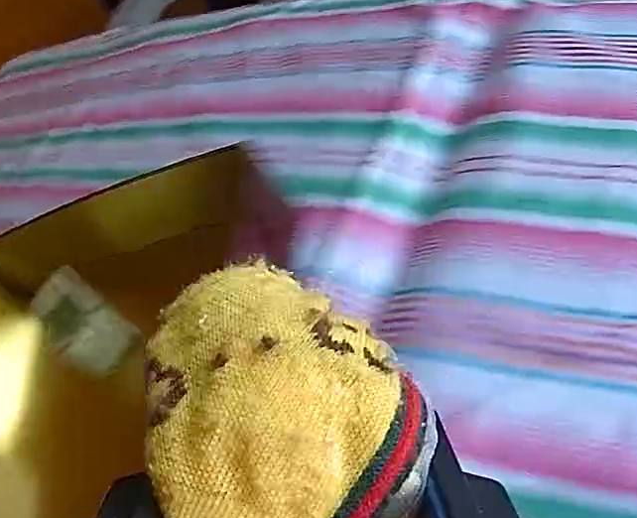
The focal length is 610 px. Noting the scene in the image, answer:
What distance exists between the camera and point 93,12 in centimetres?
119.3

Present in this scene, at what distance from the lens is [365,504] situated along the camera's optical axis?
0.275ft

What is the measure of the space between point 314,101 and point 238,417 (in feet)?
1.081

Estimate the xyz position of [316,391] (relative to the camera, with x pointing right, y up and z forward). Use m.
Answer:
(0.000, -0.020, 0.089)

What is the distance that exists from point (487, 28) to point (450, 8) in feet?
0.103

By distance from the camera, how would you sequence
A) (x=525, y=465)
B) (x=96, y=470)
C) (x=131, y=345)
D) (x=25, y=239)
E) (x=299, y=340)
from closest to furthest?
(x=299, y=340), (x=525, y=465), (x=96, y=470), (x=131, y=345), (x=25, y=239)

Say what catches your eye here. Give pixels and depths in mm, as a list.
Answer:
- gold box (121, 203): 356 mm

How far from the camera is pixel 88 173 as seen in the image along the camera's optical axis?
1.593 ft

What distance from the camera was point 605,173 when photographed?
0.265 meters

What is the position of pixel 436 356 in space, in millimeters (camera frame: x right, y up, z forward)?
(50, -41, 252)

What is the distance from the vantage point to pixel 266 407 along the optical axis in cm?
8.6

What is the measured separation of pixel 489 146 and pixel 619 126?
69 millimetres

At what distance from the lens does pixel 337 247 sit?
1.012 feet

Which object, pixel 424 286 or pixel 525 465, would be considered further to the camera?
pixel 424 286

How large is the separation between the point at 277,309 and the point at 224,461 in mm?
27

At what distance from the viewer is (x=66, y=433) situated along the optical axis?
0.323 metres

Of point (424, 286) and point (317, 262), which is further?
point (317, 262)

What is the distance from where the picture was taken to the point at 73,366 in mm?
353
